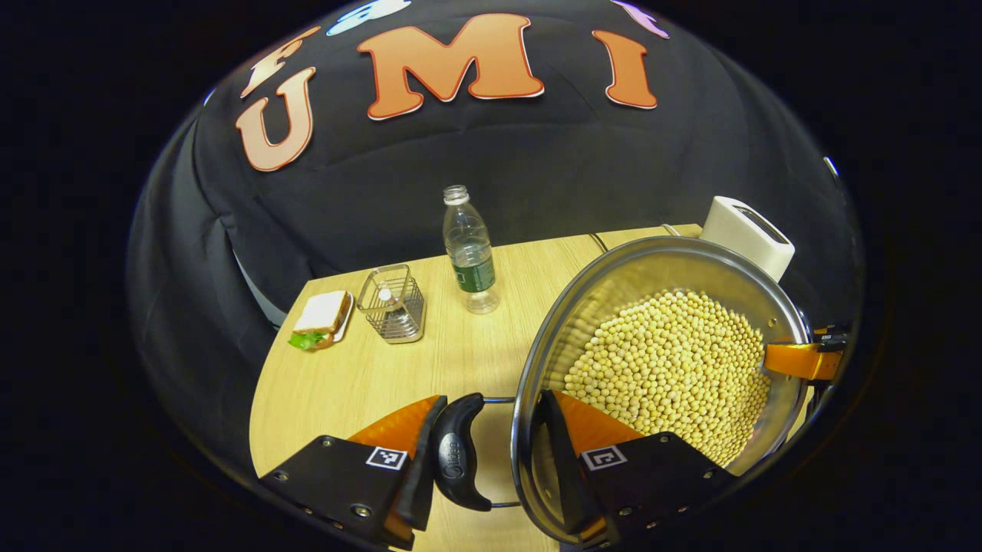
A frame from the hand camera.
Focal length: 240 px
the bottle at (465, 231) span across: 6 centimeters
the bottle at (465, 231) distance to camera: 29 centimeters
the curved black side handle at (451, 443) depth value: 9 centimeters
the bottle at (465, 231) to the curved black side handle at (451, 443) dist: 25 centimeters
